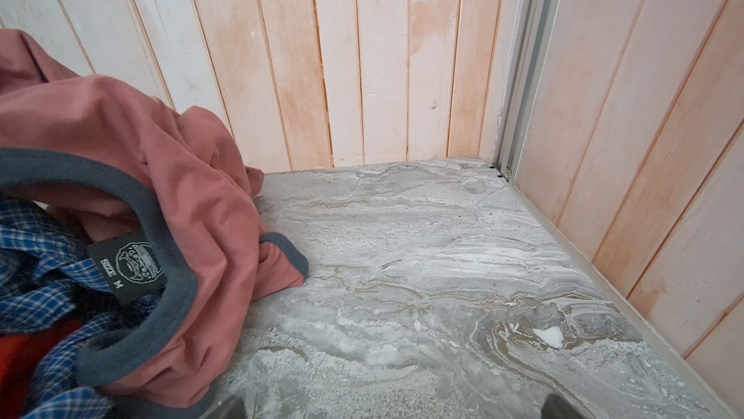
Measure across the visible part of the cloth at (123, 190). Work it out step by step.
Real size: about 22.2 cm
Endpoints: (55, 61), (220, 371)
Size in pixels = sqrt((220 - 55)^2 + (371 - 61)^2) = 351 px
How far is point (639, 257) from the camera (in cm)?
30.9
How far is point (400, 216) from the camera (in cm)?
35.9
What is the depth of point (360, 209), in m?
0.374
